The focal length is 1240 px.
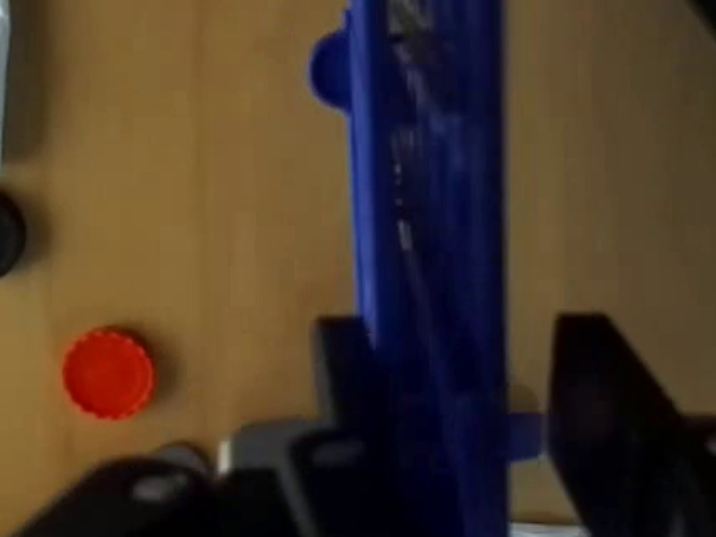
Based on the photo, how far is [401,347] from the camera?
13.9cm

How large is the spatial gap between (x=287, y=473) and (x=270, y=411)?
0.956 ft

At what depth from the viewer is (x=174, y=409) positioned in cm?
41.0

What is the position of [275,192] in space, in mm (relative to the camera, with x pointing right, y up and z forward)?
(-27, 24, 392)

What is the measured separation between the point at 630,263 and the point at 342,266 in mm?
93

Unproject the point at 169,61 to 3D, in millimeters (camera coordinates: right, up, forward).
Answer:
(-59, 64, 378)

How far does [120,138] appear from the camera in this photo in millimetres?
383

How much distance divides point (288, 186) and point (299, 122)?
21 millimetres

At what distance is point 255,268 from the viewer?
39.8 centimetres

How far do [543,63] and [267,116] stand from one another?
8.8cm

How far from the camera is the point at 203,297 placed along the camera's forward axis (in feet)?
1.31

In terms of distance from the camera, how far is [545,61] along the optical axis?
0.39m

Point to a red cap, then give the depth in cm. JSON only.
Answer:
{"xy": [108, 374], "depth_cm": 40.1}

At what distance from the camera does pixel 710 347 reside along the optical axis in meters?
0.41

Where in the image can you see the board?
(427, 140)

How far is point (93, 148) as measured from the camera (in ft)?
1.26
